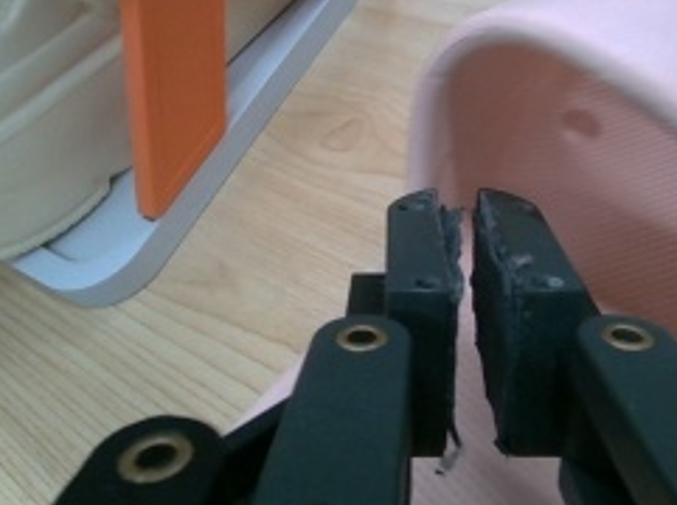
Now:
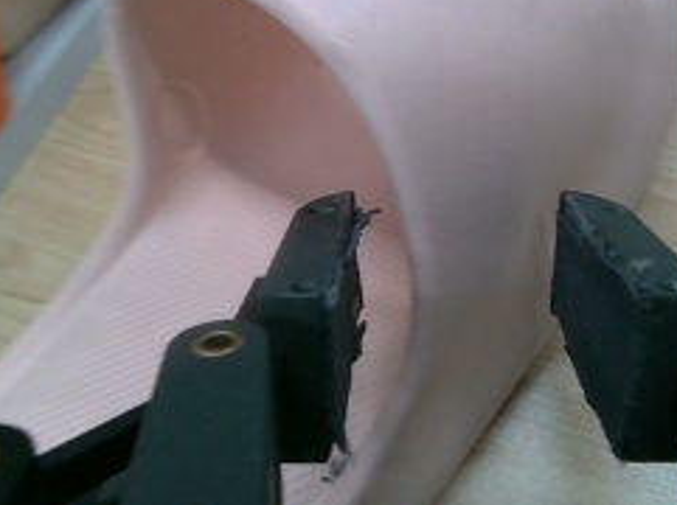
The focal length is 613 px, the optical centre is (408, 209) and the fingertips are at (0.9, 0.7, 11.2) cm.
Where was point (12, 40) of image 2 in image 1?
[232, 53]
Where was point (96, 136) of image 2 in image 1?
[304, 162]
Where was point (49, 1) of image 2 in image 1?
[265, 15]
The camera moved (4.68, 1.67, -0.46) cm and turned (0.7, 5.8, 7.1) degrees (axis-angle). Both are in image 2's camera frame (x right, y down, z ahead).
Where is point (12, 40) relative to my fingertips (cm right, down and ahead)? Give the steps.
Match in image 1: (232, 53)
Lens distortion: small
Without the rotation = (232, 53) rotated by (-0.7, -5.8, -7.1) degrees = (145, 83)
Shift in x = 145 - 12 = 133 px
Pixels from centre = 145 - 408 = -263 px
Depth = (focal length × move right - pixels from centre × move ahead) / shift = (613 × 4.68 - (-263) × (-0.46)) / 133 = (2868.84 - 120.98) / 133 = 2747.86 / 133 = 20.7 cm
Right of the camera ≈ -13.5 cm
Down from the camera ≈ -5.8 cm
From the fingertips = (right, down, depth) - fingertips = (-13.5, -5.8, 20.7) - (0.9, 0.7, 11.2) = (-14.4, -6.5, 9.5) cm
Between the fingers? no
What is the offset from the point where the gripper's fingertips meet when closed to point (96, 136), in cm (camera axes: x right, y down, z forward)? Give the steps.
Match in image 1: (304, 162)
Lens distortion: small
Without the rotation = (304, 162) rotated by (-0.7, -5.8, -7.1) degrees = (234, 186)
Shift in x = 234 - 96 = 138 px
Pixels from centre = 234 - 408 = -174 px
Depth = (focal length × move right - pixels from centre × move ahead) / shift = (613 × 4.68 - (-174) × (-0.46)) / 138 = (2868.84 - 80.04) / 138 = 2788.8 / 138 = 20.2 cm
Right of the camera = (x - centre x) × depth / focal length = (96 - 408) × 20.2 / 613 = -10.3 cm
Down from the camera = (y - centre y) × depth / focal length = (136 - 209) × 20.2 / 613 = -2.4 cm
From the fingertips = (right, down, depth) - fingertips = (-10.3, -2.4, 20.2) - (0.9, 0.7, 11.2) = (-11.2, -3.1, 9.0) cm
Between the fingers? no
